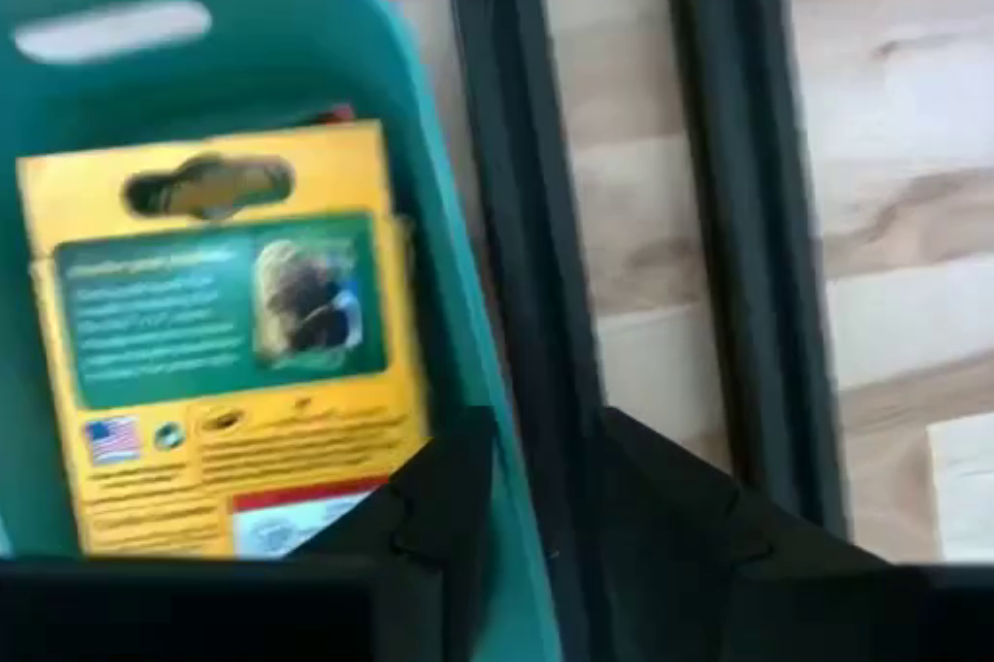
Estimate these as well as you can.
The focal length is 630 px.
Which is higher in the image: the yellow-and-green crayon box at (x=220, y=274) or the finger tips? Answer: the yellow-and-green crayon box at (x=220, y=274)
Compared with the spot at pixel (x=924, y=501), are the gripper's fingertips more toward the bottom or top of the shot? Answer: top
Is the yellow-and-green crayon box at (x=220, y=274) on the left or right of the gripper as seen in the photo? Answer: left
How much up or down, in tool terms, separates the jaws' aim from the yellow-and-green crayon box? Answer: up 0.024 metres
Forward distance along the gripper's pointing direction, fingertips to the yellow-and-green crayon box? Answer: 0.015 metres
